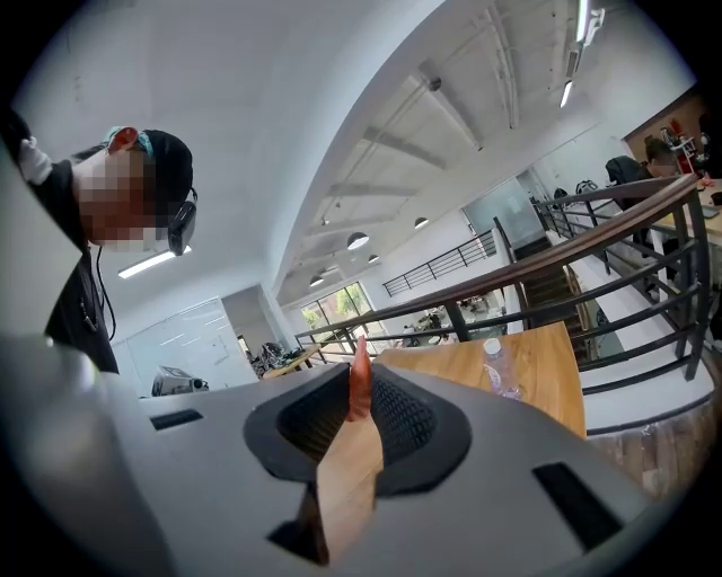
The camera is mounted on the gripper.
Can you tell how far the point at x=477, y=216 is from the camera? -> The picture puts the point at x=477, y=216 at a depth of 5.21 meters.
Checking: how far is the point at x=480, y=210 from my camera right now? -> The point at x=480, y=210 sits 5.09 meters from the camera.
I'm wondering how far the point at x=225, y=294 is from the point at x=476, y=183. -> Going straight from the point at x=476, y=183 to the point at x=225, y=294 covers 7.25 meters.
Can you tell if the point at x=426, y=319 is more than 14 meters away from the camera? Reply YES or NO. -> NO.
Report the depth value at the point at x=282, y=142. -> From where the picture was taken, the point at x=282, y=142 is about 1.32 meters away.
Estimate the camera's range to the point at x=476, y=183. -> The camera sees the point at x=476, y=183 at a depth of 4.34 meters.
